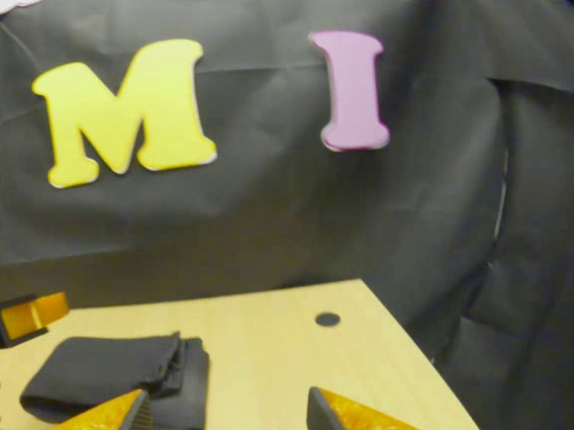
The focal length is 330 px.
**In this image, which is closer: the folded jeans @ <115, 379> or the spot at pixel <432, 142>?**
The folded jeans @ <115, 379>

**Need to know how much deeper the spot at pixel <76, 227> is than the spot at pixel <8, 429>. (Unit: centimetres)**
35.2 cm

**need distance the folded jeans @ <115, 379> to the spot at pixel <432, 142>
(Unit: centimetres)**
80.4 cm

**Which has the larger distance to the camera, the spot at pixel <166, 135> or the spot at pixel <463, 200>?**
The spot at pixel <463, 200>

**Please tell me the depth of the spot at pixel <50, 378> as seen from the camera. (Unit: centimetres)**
31.8 cm

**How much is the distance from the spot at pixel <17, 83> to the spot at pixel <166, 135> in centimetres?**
40.3 cm

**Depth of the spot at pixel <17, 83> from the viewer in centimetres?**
46.3 cm

